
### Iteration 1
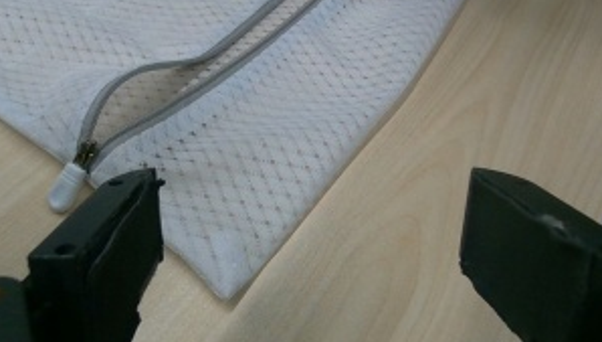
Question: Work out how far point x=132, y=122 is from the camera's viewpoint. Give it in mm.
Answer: 187 mm.

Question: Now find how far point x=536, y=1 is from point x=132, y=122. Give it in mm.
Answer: 235 mm.

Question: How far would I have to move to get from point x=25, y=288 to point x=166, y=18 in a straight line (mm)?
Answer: 193 mm.

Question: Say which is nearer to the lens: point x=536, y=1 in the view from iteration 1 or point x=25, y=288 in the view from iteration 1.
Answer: Point x=25, y=288 in the view from iteration 1.


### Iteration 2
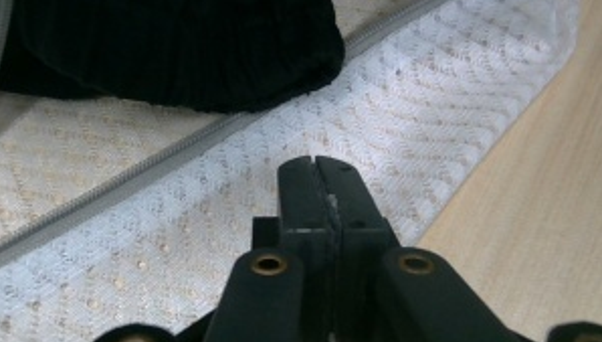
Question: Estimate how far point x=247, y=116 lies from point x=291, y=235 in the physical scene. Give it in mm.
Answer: 47 mm.

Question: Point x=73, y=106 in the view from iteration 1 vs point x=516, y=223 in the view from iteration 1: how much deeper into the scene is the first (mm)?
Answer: 107 mm.

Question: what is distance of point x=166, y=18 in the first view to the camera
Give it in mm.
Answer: 227 mm.

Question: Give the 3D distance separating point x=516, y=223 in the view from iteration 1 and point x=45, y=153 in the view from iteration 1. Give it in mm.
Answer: 178 mm.

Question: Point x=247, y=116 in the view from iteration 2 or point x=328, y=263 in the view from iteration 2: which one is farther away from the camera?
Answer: Point x=247, y=116 in the view from iteration 2.

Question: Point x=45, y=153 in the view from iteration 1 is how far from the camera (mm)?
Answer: 179 mm.

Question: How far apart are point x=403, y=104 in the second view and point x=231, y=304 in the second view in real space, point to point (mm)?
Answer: 78 mm.

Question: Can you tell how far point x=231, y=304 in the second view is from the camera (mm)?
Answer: 60 mm.

